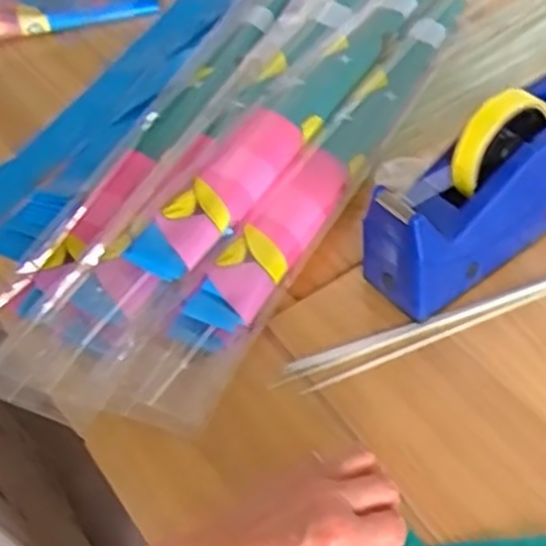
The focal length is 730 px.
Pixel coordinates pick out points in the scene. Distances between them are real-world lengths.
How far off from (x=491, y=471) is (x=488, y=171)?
22.0 cm

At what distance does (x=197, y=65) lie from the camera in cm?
82.0

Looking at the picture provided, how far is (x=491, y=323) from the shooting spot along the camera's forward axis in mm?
540

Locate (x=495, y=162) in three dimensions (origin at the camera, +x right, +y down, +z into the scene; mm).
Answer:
(165, -80, 537)

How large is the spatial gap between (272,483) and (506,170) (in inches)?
10.90

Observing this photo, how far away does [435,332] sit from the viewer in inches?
21.43

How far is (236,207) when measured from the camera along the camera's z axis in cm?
60.6

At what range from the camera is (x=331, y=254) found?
0.609 meters

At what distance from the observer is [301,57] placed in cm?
74.6

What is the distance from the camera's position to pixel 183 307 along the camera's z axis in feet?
1.842

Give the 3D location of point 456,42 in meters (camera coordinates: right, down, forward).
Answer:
(0.195, -0.236, 0.787)

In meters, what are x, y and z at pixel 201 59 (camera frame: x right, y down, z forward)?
(-0.067, -0.215, 0.829)

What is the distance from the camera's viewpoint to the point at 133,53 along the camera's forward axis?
2.903 feet

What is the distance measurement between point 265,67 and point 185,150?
0.147 metres

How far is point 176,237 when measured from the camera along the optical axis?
575 millimetres

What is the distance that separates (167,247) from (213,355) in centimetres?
9.2
